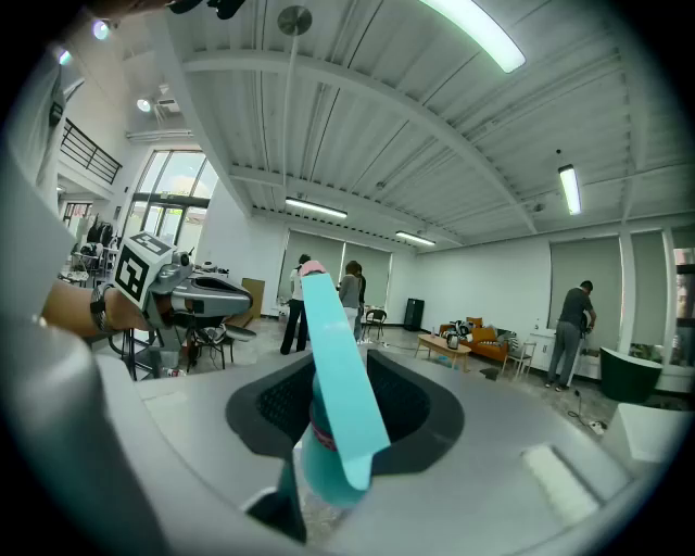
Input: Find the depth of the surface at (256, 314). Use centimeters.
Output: That's 396.7 cm.
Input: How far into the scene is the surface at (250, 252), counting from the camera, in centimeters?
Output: Depth: 408.6 cm.
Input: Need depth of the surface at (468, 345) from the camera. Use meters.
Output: The depth is 2.897 m.
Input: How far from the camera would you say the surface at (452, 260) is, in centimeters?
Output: Roughly 440.1 cm from the viewpoint.
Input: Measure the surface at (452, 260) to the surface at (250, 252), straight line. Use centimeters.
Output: Estimated: 577.9 cm.
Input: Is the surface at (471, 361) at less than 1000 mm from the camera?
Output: no
